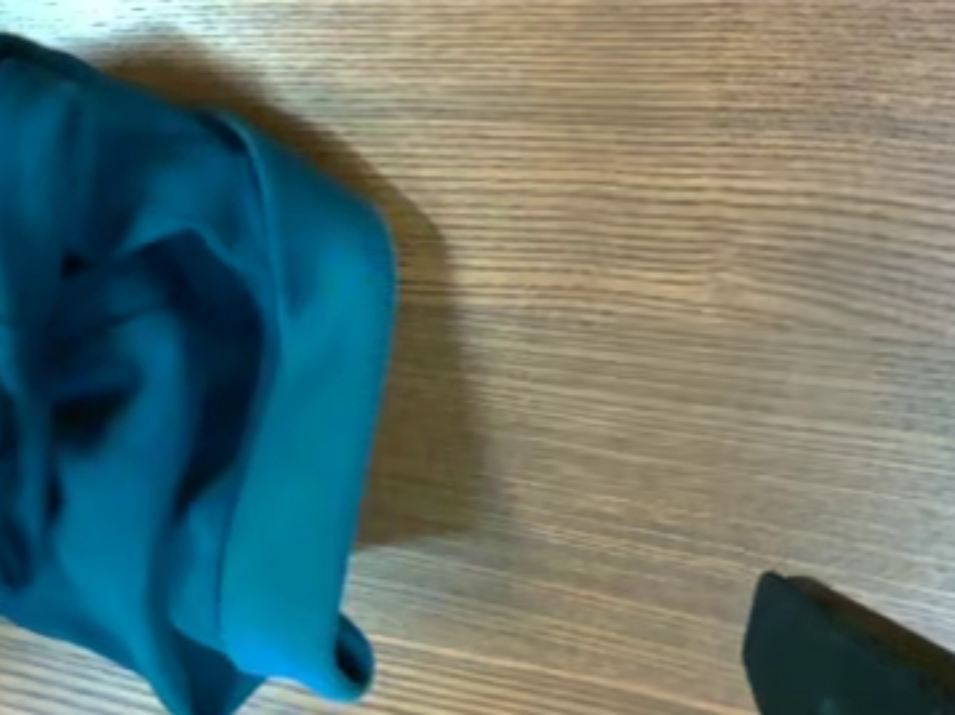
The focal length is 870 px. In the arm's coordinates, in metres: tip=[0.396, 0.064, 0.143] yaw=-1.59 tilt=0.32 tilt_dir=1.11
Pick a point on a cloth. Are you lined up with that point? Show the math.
Cloth: at (36, 222)
Spot straight below the gripper: (516, 267)
Error right in the image ≈ -0.106 m
Error up in the image ≈ 0.017 m
Image right, in the arm's axes = (cos(yaw), sin(yaw)) = (cos(-1.59), sin(-1.59)) = (-0.019, -1.000)
Image up, in the arm's axes = (-sin(yaw), cos(yaw)) = (1.000, -0.019)
Move = error right * image right + error up * image up = -0.106 * (-0.019, -1.000) + 0.017 * (1.000, -0.019) = (0.019, 0.106) m
Target = tip + move = (0.396, 0.064) + (0.019, 0.106) = (0.415, 0.170) m
Distance to move = sqrt(0.019^2 + 0.106^2) = 0.108 m
Lined up (within 0.02 m)? 0.108 >= 0.02, so no
